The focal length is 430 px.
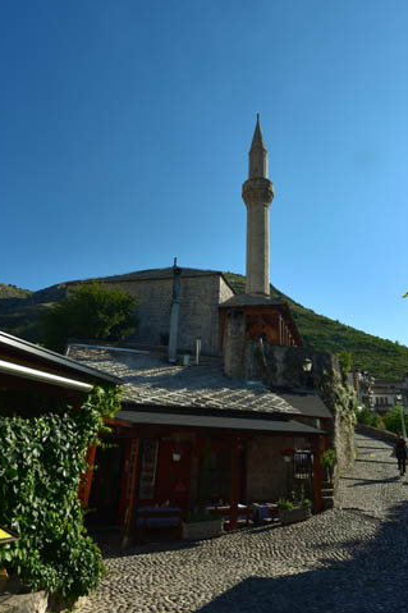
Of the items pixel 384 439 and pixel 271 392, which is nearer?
pixel 271 392

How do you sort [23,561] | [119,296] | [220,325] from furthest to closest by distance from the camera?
[119,296], [220,325], [23,561]

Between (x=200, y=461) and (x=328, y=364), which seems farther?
(x=328, y=364)

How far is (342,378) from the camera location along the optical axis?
21.4 meters

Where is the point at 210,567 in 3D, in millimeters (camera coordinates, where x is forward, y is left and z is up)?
(7799, -129, -4492)

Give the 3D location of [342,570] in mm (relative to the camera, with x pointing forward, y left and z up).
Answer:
(7405, -2319, -4367)

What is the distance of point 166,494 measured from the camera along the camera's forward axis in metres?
13.2

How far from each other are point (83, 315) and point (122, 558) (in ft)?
83.1

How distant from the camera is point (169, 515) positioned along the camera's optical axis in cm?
1044

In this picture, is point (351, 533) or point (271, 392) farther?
point (271, 392)

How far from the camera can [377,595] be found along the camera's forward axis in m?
6.16

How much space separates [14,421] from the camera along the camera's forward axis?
486cm

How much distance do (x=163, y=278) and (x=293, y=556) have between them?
27755 mm

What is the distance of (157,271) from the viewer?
36969 millimetres

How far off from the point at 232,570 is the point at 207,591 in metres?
1.24

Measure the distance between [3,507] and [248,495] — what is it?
1087cm

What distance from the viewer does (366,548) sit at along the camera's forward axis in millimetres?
8721

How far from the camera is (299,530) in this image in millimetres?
10691

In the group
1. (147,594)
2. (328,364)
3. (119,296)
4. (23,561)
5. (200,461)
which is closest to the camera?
(23,561)

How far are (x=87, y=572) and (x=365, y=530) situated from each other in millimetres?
7253

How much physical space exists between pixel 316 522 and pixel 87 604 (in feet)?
23.8

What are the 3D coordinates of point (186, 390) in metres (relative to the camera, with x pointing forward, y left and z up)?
(13.16, 0.52, -2.51)

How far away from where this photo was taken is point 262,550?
893 centimetres
